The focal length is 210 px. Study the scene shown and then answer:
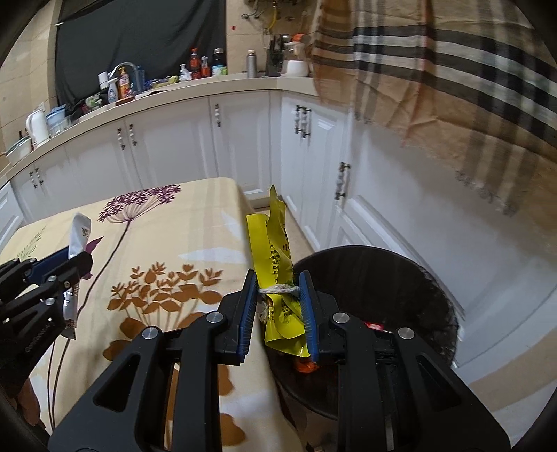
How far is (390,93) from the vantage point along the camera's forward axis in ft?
0.900

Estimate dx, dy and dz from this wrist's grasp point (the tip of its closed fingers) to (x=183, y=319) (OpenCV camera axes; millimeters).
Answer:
(-87, 49, 35)

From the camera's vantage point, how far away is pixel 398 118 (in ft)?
0.902

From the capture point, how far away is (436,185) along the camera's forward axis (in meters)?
0.298

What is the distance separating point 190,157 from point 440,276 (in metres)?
1.112

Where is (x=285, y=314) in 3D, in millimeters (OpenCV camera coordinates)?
(3, 46, 103)

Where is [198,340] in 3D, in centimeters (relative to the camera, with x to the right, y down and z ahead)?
(-2.8, 4.1, 6.3)

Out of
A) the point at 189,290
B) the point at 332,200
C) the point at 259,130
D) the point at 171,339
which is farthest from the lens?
the point at 259,130

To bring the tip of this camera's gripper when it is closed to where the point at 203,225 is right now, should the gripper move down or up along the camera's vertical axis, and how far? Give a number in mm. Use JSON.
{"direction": "up", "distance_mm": 34}

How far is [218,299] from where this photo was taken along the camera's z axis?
18.2 cm

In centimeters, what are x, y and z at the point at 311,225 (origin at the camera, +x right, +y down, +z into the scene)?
(13.6, 0.7, 92.8)

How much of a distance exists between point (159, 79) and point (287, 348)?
169.0 centimetres

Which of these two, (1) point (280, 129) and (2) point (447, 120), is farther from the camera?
(1) point (280, 129)

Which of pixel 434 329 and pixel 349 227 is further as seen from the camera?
pixel 349 227

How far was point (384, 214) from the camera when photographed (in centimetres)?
45.9

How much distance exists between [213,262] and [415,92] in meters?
0.356

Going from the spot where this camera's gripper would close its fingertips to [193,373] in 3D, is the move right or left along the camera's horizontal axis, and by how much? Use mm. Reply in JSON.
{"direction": "left", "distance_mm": 27}

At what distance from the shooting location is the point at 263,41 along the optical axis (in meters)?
1.084

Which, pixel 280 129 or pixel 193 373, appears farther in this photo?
pixel 280 129

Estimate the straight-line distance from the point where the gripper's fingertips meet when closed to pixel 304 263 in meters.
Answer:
0.197

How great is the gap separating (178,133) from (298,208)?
704 millimetres

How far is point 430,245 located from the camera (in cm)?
33.4

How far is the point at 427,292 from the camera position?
0.888ft

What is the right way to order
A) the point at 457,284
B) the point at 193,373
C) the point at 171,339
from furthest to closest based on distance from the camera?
the point at 457,284 → the point at 171,339 → the point at 193,373

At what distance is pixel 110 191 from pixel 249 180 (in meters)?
0.829

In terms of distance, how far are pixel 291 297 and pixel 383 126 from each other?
345 millimetres

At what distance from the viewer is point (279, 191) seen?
1296 millimetres
